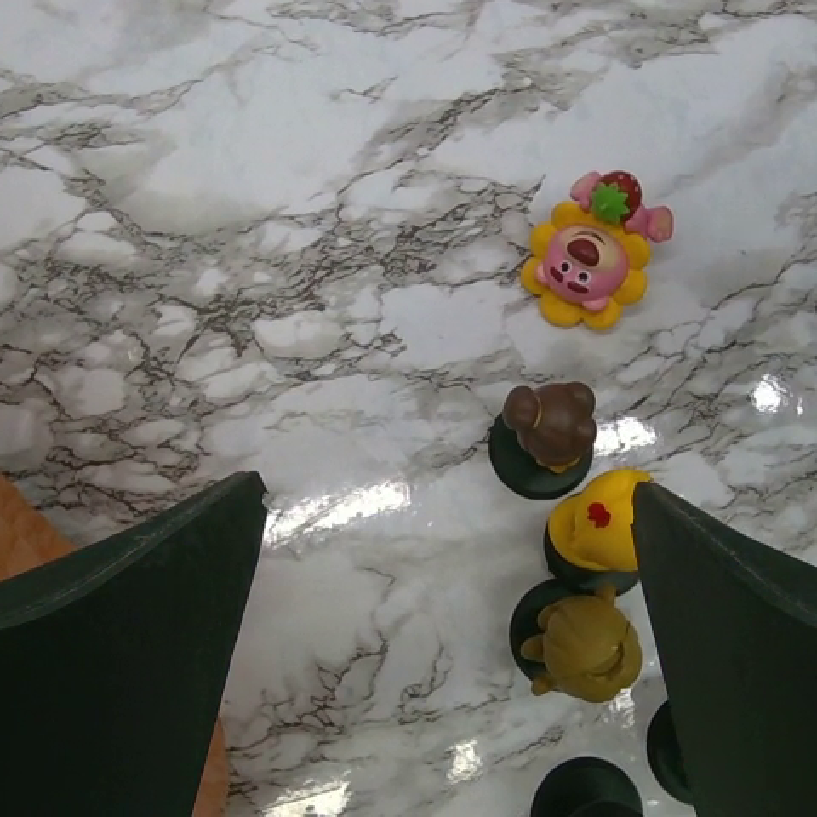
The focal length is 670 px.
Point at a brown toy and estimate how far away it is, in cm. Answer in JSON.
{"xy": [581, 654], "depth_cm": 23.4}
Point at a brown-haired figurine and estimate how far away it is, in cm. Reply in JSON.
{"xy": [543, 433], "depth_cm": 25.0}
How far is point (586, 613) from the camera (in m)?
0.243
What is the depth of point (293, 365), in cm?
30.2
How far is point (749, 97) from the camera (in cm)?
34.2
